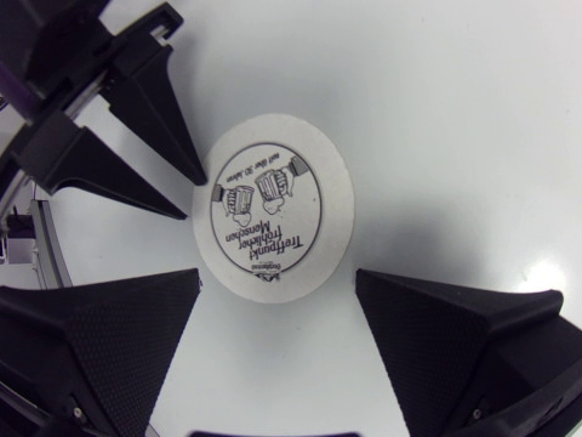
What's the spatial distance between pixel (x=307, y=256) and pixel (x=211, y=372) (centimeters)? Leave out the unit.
11.4
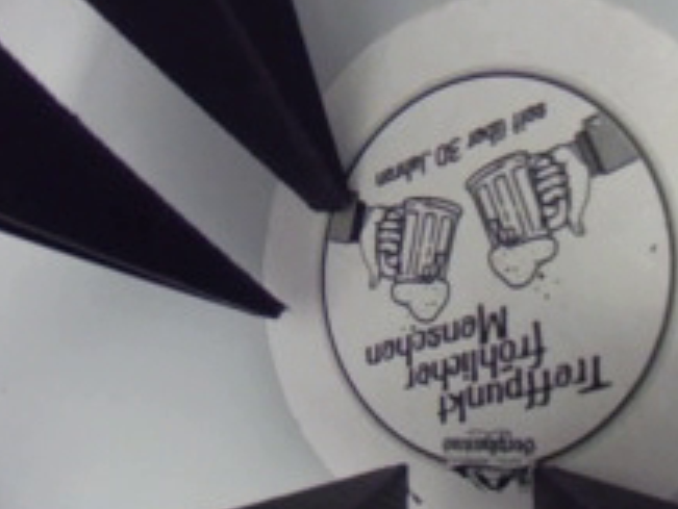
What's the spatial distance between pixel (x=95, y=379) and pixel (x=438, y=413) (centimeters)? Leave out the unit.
12.0
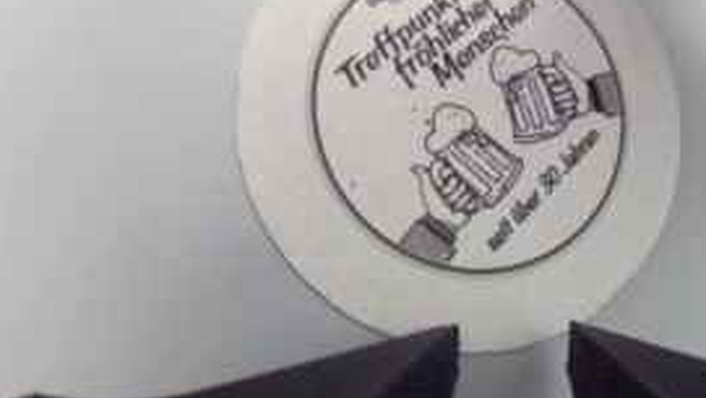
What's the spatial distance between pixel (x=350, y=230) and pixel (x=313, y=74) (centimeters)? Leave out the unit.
3.2
